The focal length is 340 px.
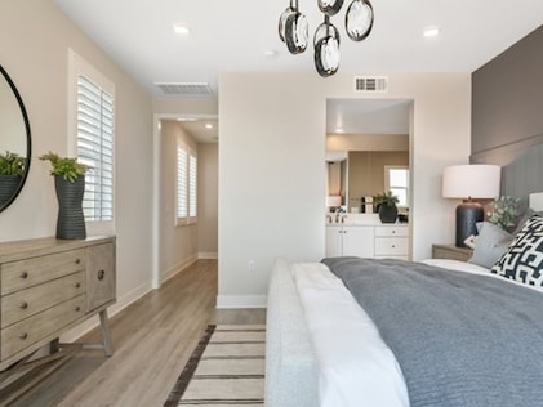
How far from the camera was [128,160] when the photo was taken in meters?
4.00

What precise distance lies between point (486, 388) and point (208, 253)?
23.4 ft

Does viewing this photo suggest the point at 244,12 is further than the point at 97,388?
Yes

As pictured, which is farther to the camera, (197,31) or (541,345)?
(197,31)

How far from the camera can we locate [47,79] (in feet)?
8.51

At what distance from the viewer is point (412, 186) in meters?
3.85

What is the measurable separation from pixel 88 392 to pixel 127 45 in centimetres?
292

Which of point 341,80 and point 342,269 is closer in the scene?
point 342,269

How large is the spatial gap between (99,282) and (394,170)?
4145 millimetres

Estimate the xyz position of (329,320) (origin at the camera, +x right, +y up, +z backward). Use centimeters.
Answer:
(19, -39, -113)

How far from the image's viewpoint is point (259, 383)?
6.76 feet

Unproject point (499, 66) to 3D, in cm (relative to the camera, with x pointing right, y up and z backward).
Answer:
(227, 136, -338)

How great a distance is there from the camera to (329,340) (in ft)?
3.15

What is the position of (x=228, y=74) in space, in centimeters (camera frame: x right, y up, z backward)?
(-47, 144, -387)

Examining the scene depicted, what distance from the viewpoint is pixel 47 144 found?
2.57 m

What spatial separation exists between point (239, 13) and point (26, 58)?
153cm

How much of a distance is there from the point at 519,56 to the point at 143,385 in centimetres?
404

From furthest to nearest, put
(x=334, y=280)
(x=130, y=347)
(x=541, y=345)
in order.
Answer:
1. (x=130, y=347)
2. (x=334, y=280)
3. (x=541, y=345)

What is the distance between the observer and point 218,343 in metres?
2.72

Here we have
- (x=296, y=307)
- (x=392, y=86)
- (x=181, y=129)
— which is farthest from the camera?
(x=181, y=129)

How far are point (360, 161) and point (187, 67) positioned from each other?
108 inches

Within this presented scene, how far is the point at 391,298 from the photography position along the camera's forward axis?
124 centimetres

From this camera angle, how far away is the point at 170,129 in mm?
5566
